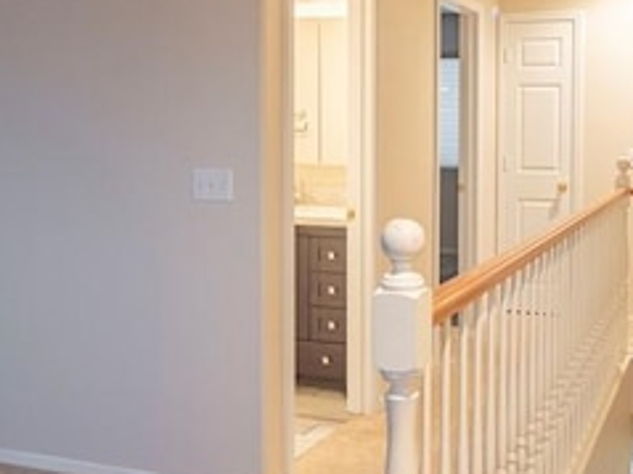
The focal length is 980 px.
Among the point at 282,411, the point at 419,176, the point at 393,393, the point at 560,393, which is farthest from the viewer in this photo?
the point at 419,176

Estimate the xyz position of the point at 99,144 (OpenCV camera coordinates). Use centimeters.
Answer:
(-80, -34, 390)

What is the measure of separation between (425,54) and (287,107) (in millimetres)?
1641

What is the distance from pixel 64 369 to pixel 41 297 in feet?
0.98

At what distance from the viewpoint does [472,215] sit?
631cm

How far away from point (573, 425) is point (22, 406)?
2205 mm

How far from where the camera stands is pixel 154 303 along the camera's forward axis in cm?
379

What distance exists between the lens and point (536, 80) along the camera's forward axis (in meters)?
6.34

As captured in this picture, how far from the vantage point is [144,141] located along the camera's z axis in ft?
12.5

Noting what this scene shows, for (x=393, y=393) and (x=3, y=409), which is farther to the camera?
(x=3, y=409)

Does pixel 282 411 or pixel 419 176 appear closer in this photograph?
pixel 282 411

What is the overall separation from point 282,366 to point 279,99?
98 cm

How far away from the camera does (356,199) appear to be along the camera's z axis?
459cm

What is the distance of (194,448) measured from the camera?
373cm

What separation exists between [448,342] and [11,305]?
2752 millimetres

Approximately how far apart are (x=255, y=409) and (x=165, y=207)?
0.81 metres

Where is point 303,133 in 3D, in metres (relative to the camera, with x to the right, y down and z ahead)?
(-0.06, -0.61, 6.06)

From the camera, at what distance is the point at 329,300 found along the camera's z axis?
525cm

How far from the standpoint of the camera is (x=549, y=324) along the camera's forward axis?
2.80 metres

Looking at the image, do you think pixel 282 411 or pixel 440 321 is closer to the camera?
pixel 440 321

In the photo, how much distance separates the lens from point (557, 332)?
296 cm

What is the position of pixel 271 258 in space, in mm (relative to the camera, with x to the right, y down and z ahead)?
(-154, 81, 3605)

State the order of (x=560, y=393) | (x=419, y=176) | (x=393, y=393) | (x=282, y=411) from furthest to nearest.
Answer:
(x=419, y=176), (x=282, y=411), (x=560, y=393), (x=393, y=393)
